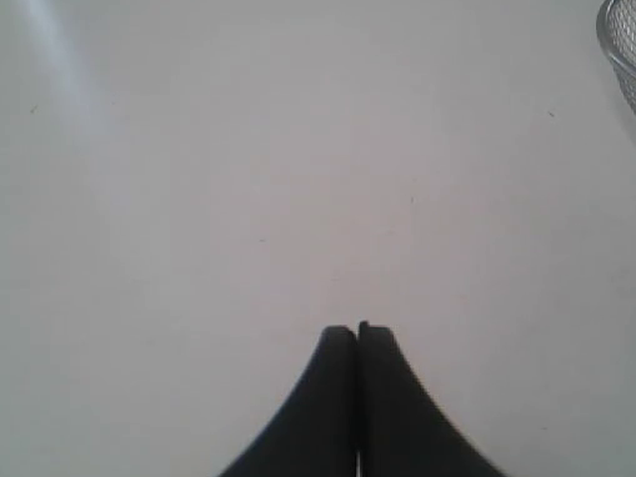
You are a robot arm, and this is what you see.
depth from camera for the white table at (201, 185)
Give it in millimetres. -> Seen from the camera, the white table at (201, 185) lies at a depth of 366 mm.
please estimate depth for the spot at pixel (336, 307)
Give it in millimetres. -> Seen from the camera, the spot at pixel (336, 307) lies at a depth of 290 mm.
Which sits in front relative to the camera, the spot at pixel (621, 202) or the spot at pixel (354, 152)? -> Of the spot at pixel (621, 202) and the spot at pixel (354, 152), the lower depth value goes to the spot at pixel (621, 202).
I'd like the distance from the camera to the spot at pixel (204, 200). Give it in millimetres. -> The camera is separated from the spot at pixel (204, 200) by 356 mm.
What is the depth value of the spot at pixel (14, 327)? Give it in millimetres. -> The camera sees the spot at pixel (14, 327) at a depth of 300 mm.
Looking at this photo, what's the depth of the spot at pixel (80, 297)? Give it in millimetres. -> From the look of it, the spot at pixel (80, 297) is 310 mm from the camera.
